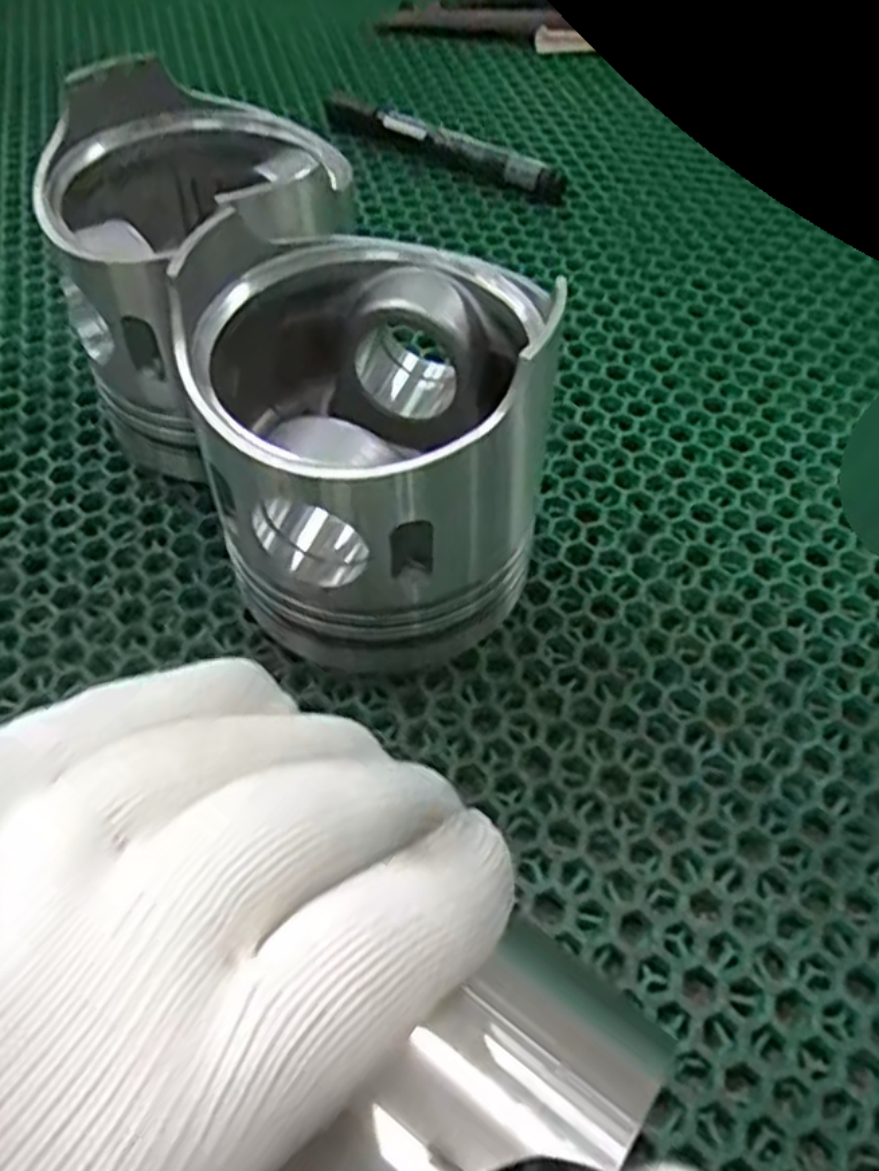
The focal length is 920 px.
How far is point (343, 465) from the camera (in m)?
0.23
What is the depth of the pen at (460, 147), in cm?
49.1
